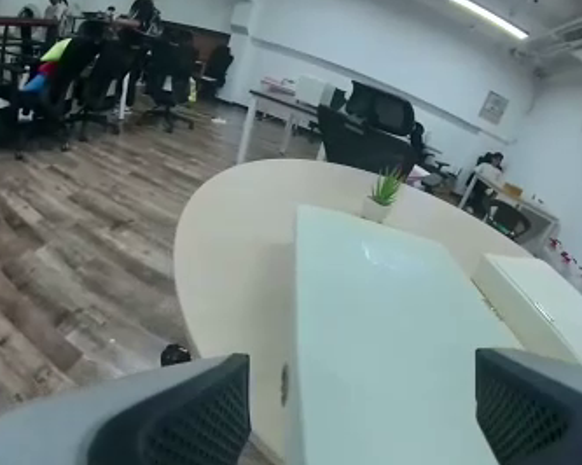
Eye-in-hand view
From the viewpoint of this photo, point 268,76 is 4.86 m away.
Of point 537,217 and point 402,320, the one in front from the camera's view is point 402,320.
The z-distance from the camera to point 119,250 is 1.28 m.
From the look of it, point 437,25 is 3.40 m from the camera.
The camera sees point 399,381 at a depth of 0.16 m.
The Euclidean distance from point 268,76 to point 437,25 measures 3.32 m.
The real-world distance between point 537,217 and point 402,320 is approximately 3.78 m.
The range from the camera to point 446,69 is 3.69 m.
